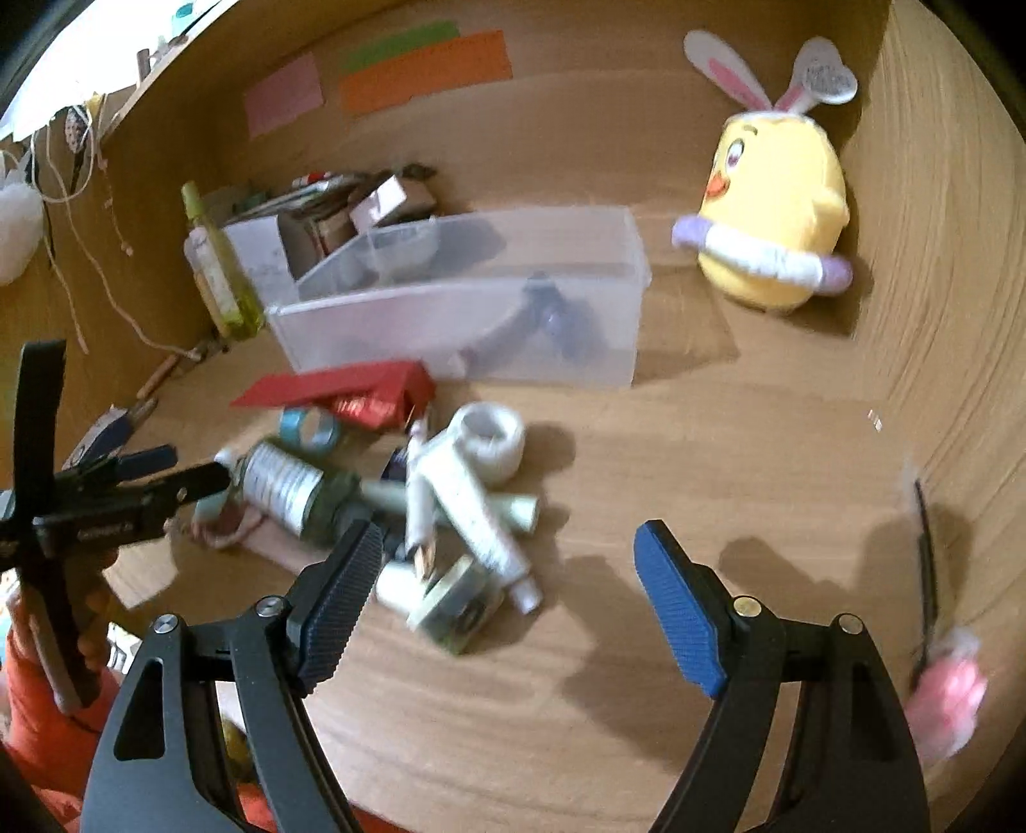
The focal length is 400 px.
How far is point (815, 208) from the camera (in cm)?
17.8
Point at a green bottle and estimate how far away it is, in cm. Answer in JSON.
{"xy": [236, 311], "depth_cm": 38.2}
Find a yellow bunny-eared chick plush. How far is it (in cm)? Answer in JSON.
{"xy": [774, 186], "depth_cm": 19.2}
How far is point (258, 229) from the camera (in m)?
0.320
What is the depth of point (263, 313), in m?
0.417
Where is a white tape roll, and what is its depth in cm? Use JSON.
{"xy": [497, 461], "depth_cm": 18.3}
